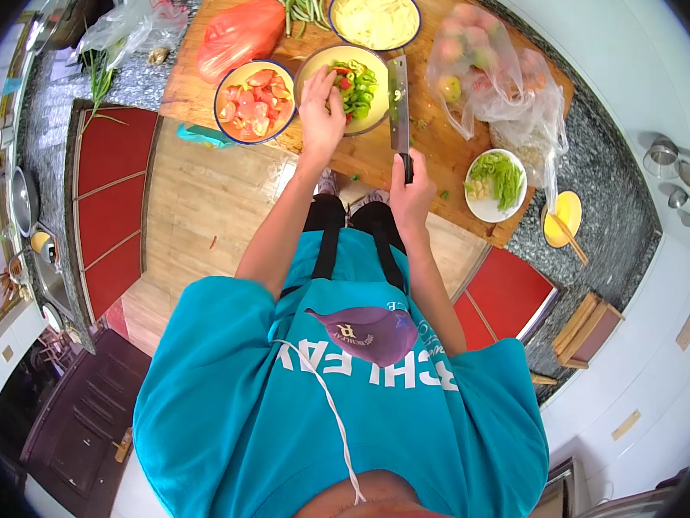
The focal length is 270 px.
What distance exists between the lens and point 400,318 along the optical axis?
0.321 meters

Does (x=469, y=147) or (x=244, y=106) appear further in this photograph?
(x=469, y=147)

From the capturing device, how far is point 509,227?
0.606 m

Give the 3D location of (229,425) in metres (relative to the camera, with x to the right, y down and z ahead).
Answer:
(-0.093, 0.135, 0.168)

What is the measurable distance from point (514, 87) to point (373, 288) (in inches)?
20.92

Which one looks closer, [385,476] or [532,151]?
[385,476]

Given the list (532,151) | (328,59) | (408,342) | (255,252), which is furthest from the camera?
(532,151)

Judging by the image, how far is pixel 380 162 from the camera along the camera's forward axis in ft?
1.775

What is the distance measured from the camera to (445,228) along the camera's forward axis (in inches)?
54.47

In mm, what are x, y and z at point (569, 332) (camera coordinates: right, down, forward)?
(922, 310, 762)

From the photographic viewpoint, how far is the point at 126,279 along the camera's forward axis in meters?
1.455

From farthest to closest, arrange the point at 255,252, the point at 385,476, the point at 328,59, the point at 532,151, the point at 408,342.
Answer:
the point at 532,151
the point at 328,59
the point at 255,252
the point at 408,342
the point at 385,476

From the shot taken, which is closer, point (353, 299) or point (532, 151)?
point (353, 299)

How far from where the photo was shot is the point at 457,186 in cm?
56.6

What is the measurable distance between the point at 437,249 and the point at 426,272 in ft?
3.621

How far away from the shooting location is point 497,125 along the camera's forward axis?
44.8cm

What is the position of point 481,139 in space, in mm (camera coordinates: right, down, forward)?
(315, -274, 505)

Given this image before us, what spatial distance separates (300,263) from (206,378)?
0.980 ft

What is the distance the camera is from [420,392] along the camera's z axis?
0.235 metres

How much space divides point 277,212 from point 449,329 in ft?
1.075

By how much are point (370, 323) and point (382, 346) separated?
4.0 centimetres

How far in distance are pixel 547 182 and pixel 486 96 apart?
249 mm

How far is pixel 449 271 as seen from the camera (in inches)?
58.54
